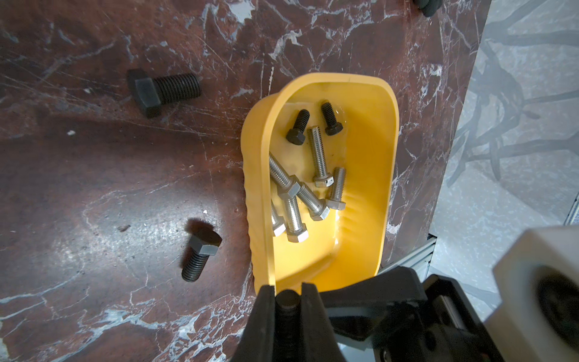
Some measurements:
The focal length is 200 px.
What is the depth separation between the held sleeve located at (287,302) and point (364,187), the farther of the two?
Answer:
17.4 cm.
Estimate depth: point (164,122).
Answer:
14.8 cm.
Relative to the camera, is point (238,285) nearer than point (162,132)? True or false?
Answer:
False.
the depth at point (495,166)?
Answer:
50.3 cm.
